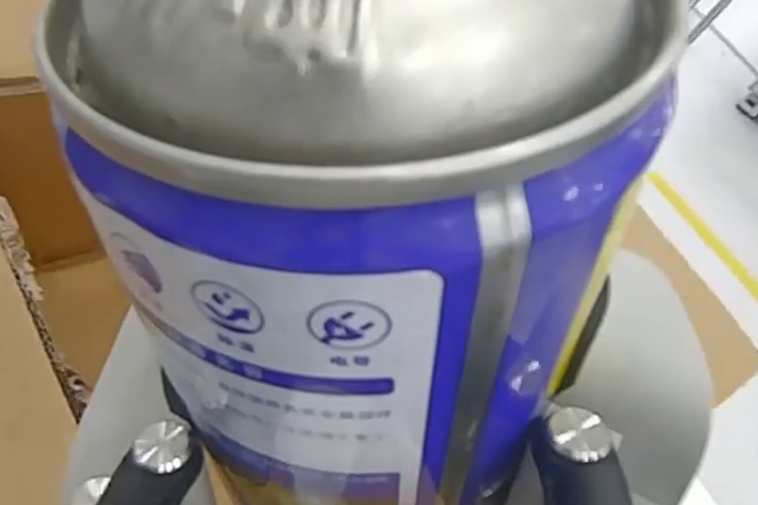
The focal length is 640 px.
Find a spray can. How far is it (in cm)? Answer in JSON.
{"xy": [358, 134], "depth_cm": 5.2}
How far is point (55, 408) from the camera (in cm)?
22.7
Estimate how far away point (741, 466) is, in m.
1.557
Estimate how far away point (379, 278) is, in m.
0.056
